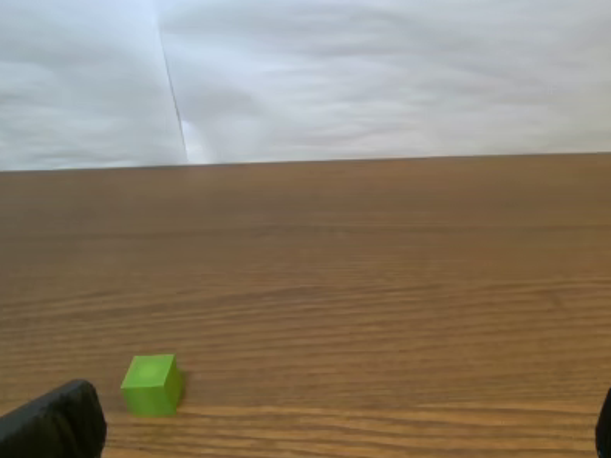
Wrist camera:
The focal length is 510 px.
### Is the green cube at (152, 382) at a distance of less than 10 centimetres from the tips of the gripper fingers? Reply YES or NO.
NO.

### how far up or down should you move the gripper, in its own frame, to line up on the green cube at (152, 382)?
14.0 centimetres down.

